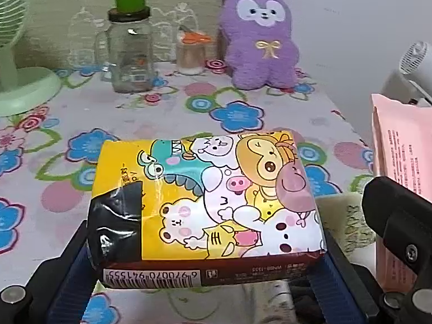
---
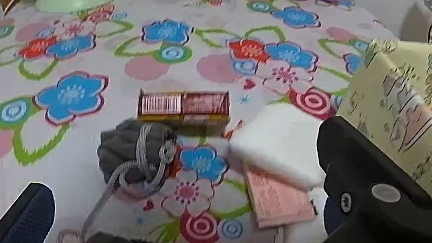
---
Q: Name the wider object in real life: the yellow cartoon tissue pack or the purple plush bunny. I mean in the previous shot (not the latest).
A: The purple plush bunny
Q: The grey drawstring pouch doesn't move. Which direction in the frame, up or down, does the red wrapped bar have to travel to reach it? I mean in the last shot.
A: Down
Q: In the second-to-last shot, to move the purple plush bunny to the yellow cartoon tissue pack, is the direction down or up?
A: Down
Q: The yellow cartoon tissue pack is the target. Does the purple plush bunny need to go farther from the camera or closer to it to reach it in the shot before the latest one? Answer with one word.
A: Closer
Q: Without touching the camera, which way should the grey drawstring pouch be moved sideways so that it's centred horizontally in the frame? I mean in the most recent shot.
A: Right
